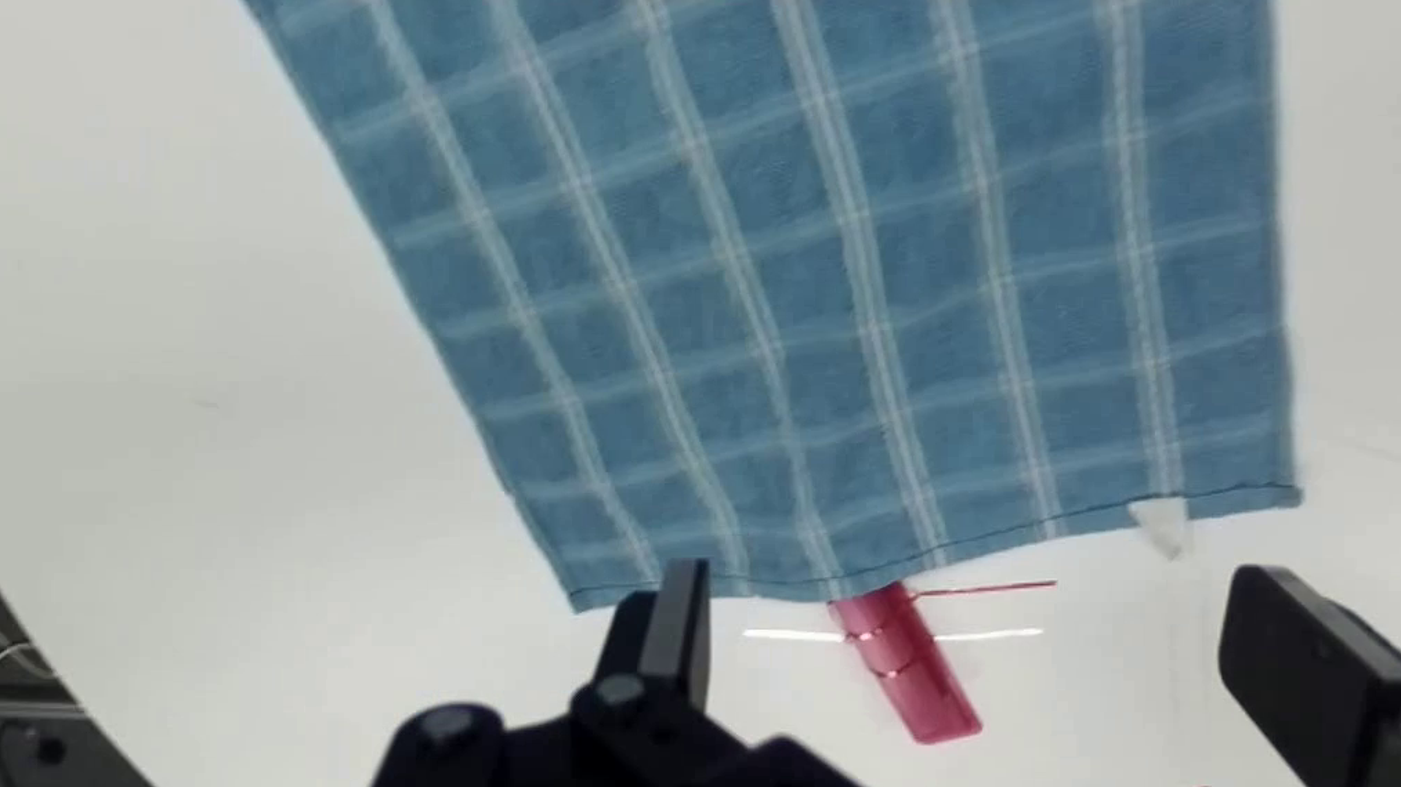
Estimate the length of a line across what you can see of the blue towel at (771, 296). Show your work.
True size ≈ 40.5 cm
Opposite edges: (409, 296), (1278, 296)
Apparent size = 1278 − 409 = 869 px
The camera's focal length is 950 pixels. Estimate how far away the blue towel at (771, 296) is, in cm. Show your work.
Distance = focal length × true size ÷ apparent size = 950 × 40.5 ÷ 869 = 44.3 cm
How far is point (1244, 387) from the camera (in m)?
0.427
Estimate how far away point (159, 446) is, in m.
0.562
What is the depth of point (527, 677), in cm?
61.1
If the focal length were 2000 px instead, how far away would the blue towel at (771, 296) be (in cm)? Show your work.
Distance = focal length × true size ÷ apparent size = 2000 × 40.5 ÷ 869 = 93.2 cm
